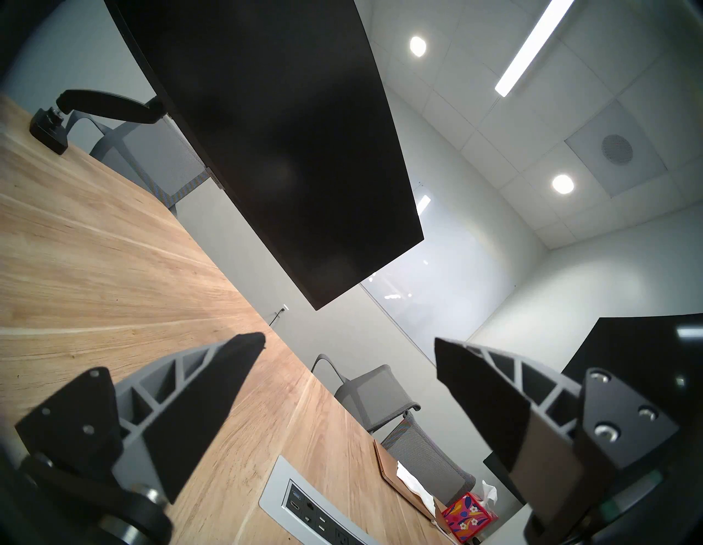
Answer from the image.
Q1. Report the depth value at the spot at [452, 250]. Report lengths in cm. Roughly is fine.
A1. 271 cm

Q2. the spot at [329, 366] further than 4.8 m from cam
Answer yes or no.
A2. no

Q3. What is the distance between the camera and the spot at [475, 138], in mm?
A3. 2517 mm

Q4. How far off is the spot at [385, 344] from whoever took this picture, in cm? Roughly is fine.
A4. 259 cm

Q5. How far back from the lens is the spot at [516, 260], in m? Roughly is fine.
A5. 2.70 m

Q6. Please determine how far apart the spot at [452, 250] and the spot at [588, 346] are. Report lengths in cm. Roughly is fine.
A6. 171 cm

